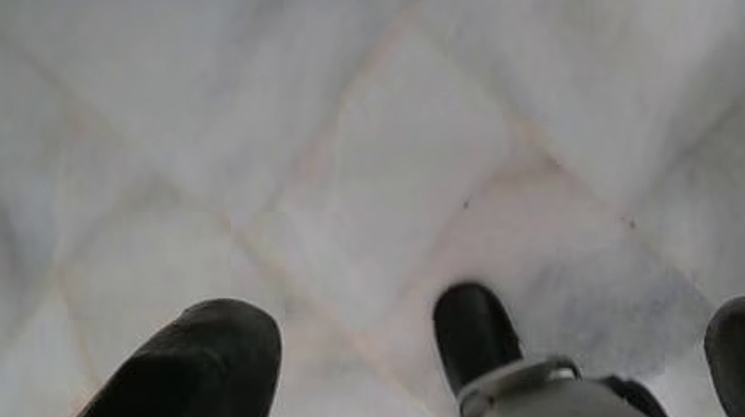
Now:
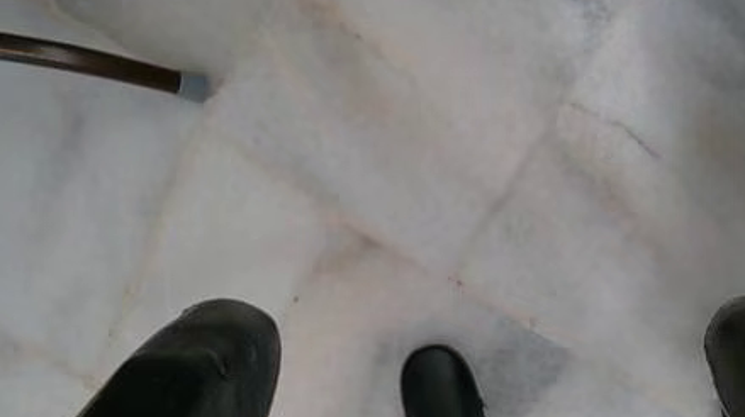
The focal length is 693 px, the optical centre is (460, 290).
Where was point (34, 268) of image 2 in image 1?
[210, 118]
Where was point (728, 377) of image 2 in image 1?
on the gripper
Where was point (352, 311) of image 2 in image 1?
[518, 229]
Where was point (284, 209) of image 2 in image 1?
[474, 112]
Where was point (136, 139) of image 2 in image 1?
[340, 8]
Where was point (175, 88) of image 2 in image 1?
out of view
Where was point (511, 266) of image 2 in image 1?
[687, 220]
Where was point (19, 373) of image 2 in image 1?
[173, 221]
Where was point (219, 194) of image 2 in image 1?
[412, 82]
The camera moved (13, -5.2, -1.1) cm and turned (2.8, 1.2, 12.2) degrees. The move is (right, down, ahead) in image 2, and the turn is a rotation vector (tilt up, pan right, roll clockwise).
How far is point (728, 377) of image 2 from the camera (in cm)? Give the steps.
Same point in image 1: it moves with the camera, so can't triangulate
Depth ≈ 9.9 cm
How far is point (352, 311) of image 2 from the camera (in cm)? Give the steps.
Same point in image 1: (518, 229)
Lens distortion: small
With the camera's turn undone = (518, 229) rotated by (-2.8, -1.2, -12.2) degrees = (493, 254)
Shift in x = 493 - 352 = 141 px
Pixels from centre = 493 - 460 = 33 px
Depth = (focal length * move right - pixels from centre * move ahead) / shift = (693 * 13 - 33 * (-1.1)) / 141 = (9009 - (-36.3)) / 141 = 9045.3 / 141 = 64.2 cm
